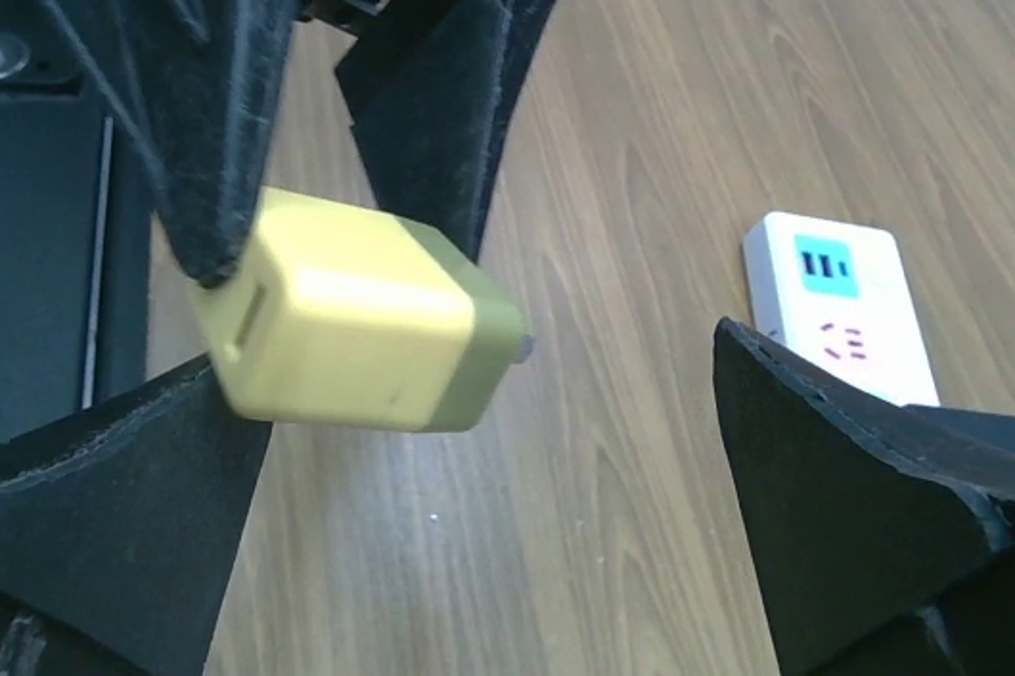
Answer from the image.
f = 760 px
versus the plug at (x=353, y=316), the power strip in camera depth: farther
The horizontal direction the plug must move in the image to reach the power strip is right.
